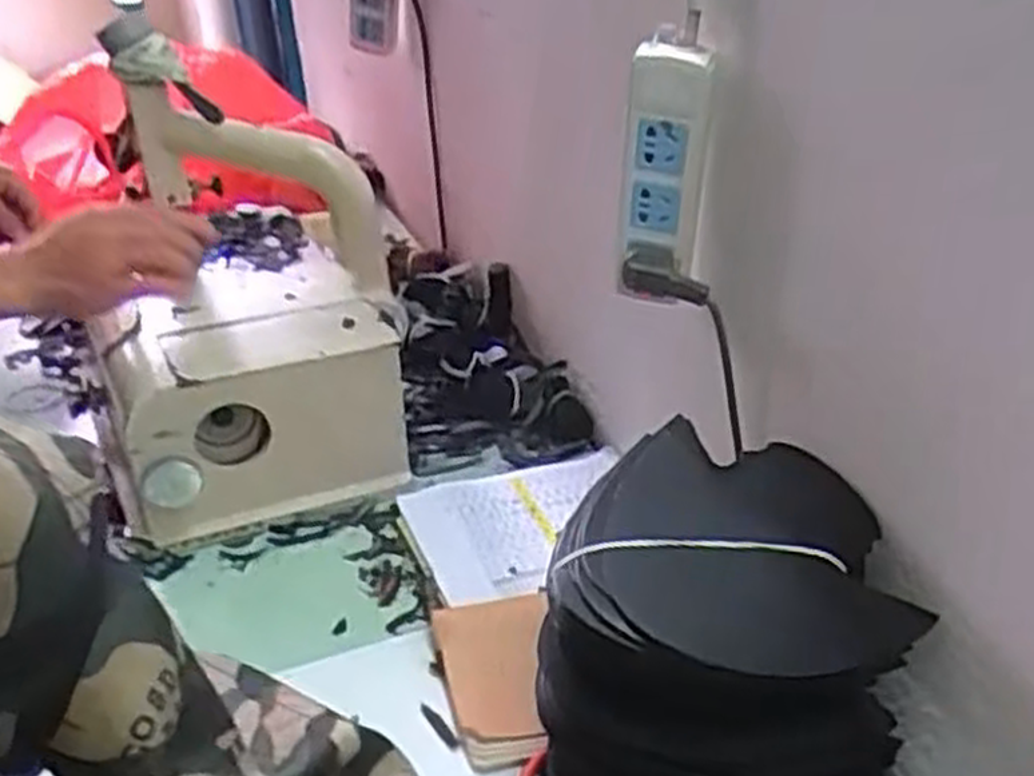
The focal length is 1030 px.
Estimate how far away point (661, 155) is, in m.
0.673
